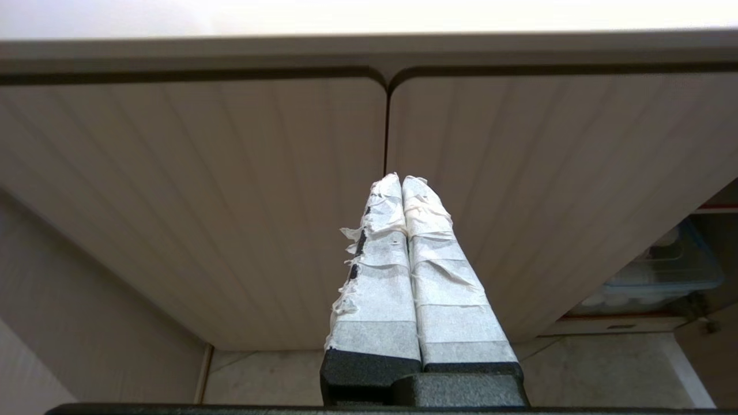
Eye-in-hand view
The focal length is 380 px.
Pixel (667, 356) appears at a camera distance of 41 inches.
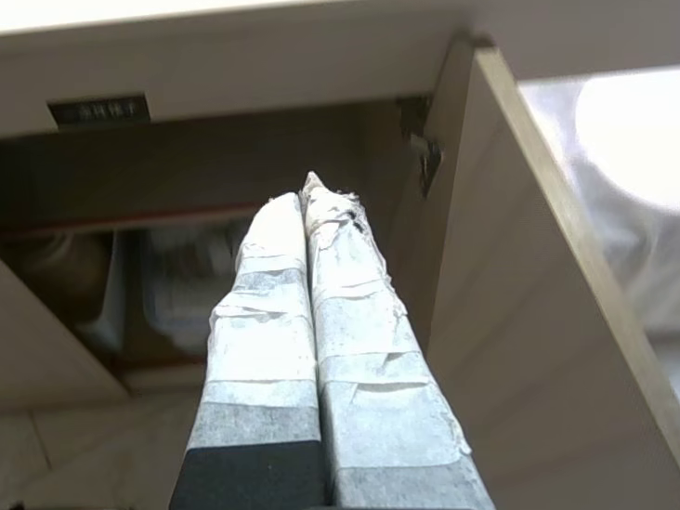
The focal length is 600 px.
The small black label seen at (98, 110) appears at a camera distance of 16 inches.
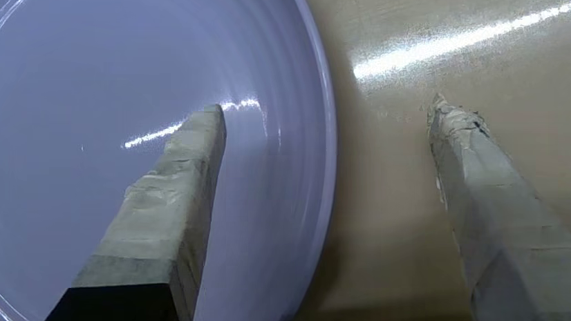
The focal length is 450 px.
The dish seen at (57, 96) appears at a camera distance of 7 inches.
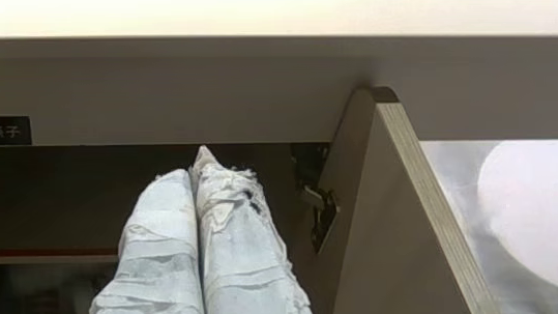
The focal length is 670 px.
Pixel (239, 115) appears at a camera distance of 17 inches.
